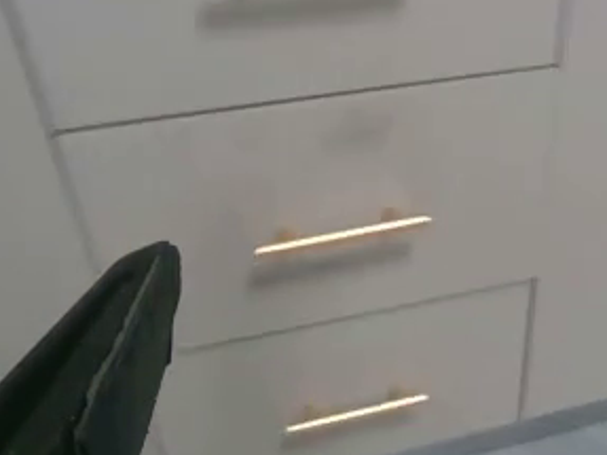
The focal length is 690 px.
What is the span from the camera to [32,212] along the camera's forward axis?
57.2 cm

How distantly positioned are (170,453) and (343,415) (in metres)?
0.190

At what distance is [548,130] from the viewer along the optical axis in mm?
623

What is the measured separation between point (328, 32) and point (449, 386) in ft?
1.428

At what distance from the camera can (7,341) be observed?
24.86 inches

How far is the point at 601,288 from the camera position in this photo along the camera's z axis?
74.2 centimetres

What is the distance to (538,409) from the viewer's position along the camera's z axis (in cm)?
85.1

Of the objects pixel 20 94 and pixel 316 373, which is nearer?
pixel 20 94

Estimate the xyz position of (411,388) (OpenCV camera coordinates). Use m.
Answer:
(0.123, 0.183, 0.770)

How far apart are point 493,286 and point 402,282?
0.105 metres

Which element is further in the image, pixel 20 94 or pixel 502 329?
pixel 502 329

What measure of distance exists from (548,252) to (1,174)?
504 mm

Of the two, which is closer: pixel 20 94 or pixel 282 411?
pixel 20 94

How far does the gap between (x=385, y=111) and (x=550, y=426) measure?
1.690 feet

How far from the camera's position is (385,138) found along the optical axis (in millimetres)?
596

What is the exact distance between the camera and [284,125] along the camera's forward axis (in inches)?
22.54

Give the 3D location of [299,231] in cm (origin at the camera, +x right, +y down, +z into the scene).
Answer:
(-0.2, 0.5, 62.8)

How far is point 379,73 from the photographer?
56.6 cm

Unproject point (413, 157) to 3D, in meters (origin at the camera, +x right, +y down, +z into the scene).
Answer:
(0.098, -0.061, 0.610)

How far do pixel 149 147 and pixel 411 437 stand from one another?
48.5 centimetres

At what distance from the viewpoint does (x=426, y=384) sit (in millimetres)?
771
